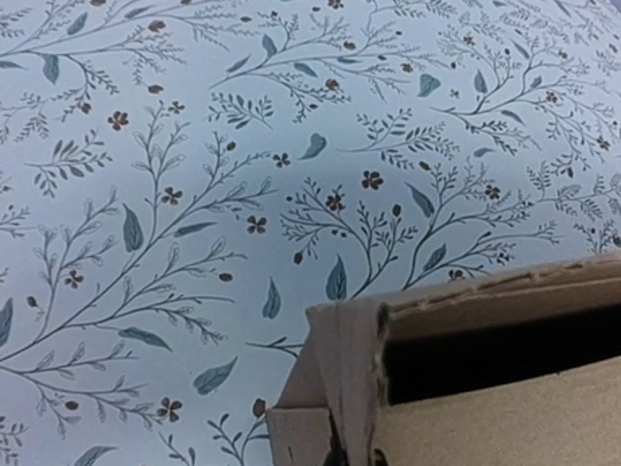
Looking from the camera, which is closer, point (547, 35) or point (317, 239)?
point (317, 239)

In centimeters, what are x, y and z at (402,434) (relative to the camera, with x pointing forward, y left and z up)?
(9.5, -2.0, -4.5)

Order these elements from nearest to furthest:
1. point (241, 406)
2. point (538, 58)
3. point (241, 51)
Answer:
point (241, 406) → point (241, 51) → point (538, 58)

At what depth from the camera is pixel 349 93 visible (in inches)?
14.48

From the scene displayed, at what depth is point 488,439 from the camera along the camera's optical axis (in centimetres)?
9.7

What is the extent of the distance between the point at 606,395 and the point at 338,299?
0.204 m

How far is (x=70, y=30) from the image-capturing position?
349mm

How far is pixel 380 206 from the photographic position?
1.085ft

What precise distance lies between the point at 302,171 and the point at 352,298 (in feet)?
0.323

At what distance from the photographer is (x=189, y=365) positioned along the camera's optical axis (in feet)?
0.871

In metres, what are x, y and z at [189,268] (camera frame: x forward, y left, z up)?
(0.289, 0.078, -0.023)

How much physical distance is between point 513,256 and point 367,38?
236 millimetres

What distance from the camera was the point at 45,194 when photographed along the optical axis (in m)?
0.290

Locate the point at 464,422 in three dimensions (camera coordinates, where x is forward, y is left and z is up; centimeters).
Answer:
(9.7, -3.5, -4.5)

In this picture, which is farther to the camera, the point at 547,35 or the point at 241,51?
the point at 547,35

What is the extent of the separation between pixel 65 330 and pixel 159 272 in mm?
73

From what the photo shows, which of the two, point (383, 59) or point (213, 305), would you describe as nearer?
point (213, 305)

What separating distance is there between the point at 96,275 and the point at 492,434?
10.09 inches

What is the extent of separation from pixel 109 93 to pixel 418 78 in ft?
0.866

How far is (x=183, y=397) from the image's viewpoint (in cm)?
25.8

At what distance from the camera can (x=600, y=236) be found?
1.183ft

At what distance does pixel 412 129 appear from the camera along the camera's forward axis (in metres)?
0.364

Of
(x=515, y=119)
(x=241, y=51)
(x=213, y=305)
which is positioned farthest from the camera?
(x=515, y=119)
